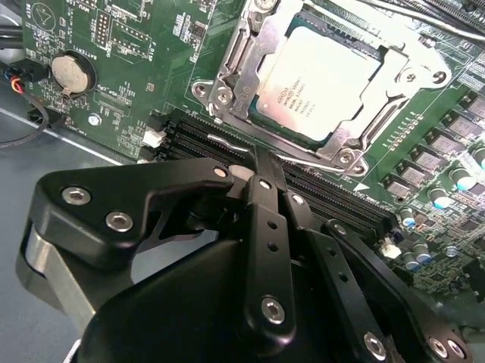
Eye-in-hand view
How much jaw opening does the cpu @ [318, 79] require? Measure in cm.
about 4.5 cm
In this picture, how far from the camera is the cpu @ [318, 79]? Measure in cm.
about 13.4 cm
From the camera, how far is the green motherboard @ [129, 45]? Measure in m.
about 0.149 m
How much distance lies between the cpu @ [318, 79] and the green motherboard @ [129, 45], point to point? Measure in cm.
about 9.4 cm
